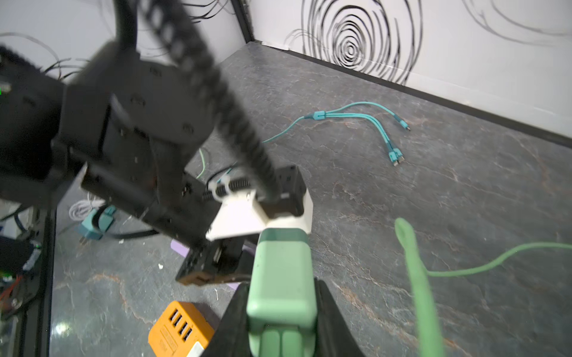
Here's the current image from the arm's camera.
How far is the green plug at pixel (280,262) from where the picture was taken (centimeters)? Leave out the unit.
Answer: 8.7
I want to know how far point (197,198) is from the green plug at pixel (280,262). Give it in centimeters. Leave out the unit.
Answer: 11.9
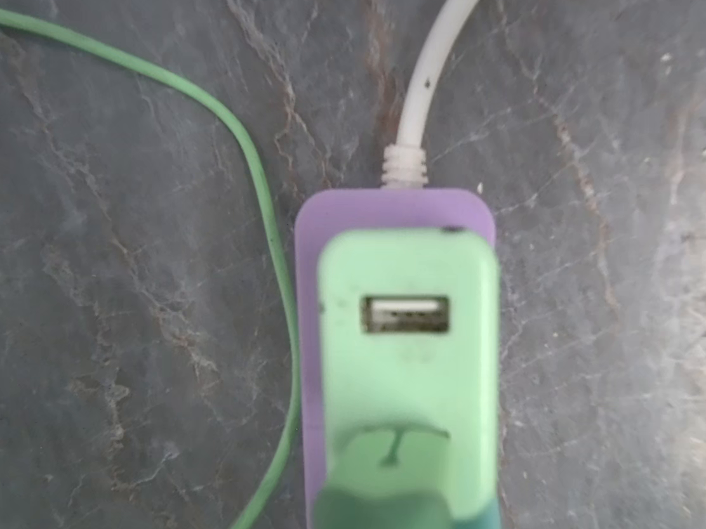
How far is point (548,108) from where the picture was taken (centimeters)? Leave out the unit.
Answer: 12.2
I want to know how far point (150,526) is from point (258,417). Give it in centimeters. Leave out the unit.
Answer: 5.6
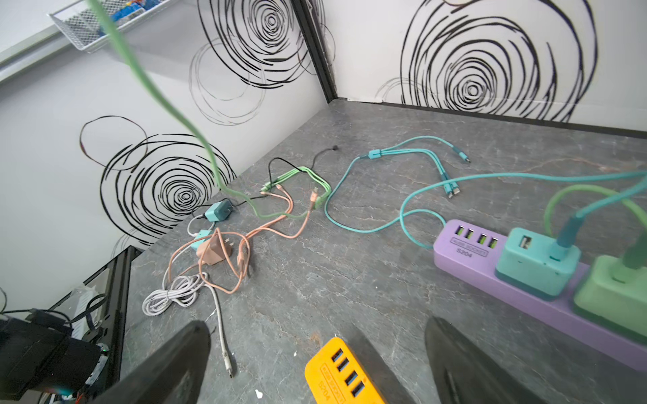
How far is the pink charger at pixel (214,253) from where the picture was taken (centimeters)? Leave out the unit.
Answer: 40.9
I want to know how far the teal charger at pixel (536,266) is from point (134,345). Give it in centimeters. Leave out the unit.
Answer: 54.5
